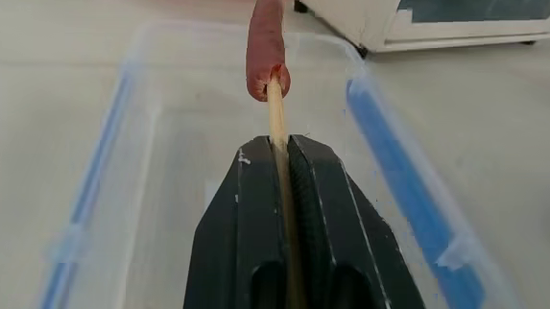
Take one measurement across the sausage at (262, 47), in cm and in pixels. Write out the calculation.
Physical size: about 1.3 cm
Opposite edges: (247, 49), (283, 46)
Apparent size = sqrt((283 - 247)^2 + (49 - 46)^2) = 36 px
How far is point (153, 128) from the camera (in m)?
0.249
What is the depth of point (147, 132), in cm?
24.5
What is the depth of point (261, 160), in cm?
7.8
